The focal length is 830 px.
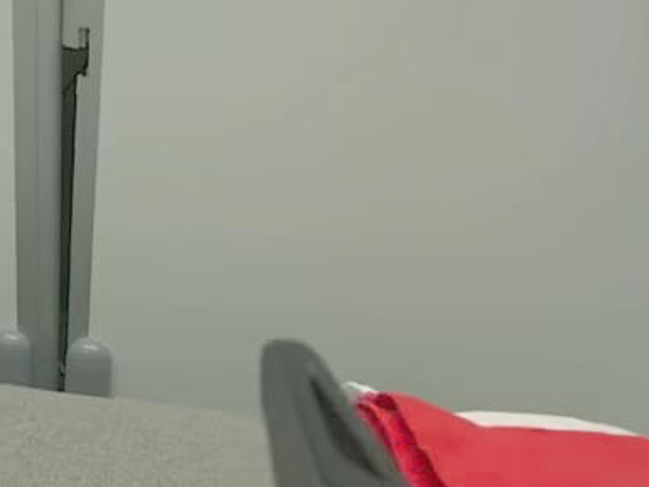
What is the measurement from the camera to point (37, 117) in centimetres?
61.6

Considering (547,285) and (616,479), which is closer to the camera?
(616,479)

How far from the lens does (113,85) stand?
61.0 centimetres

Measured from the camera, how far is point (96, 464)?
1.144ft

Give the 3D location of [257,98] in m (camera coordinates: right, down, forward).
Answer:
(-0.051, -0.106, 0.621)

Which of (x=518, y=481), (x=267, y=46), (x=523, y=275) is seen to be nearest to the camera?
(x=518, y=481)

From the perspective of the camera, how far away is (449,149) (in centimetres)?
64.4

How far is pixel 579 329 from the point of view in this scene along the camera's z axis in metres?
0.705

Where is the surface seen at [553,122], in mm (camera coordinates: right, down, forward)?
(153, -83, 641)

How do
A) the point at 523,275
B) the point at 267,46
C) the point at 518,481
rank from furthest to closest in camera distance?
the point at 523,275 → the point at 267,46 → the point at 518,481

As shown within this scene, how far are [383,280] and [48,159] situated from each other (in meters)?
0.281

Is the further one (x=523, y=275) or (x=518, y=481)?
(x=523, y=275)

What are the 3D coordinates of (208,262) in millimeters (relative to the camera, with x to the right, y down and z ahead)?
(-93, 13, 668)

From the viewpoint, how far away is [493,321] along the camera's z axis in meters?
0.698

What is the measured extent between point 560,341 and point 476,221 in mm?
124

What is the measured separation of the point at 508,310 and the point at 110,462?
1.359ft

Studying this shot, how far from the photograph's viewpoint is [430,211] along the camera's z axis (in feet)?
2.169

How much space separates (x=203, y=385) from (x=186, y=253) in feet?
0.409

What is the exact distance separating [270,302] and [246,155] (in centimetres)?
12.5

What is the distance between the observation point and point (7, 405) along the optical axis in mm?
391

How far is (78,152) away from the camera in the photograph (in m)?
0.630

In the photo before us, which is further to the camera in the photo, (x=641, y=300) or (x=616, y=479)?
(x=641, y=300)

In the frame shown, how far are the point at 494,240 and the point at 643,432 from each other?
21.4cm
